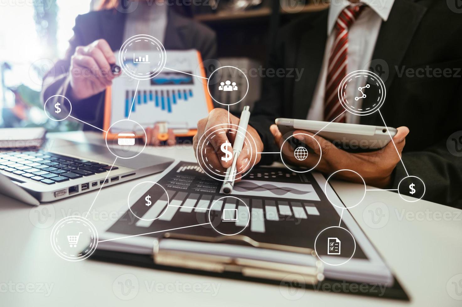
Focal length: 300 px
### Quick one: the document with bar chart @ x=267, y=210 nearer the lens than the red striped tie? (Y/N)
Y

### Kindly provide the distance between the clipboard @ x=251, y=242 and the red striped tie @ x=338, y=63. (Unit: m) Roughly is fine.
Roughly 0.50 meters in a straight line.

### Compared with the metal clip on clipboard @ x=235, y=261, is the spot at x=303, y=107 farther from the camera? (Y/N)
Y

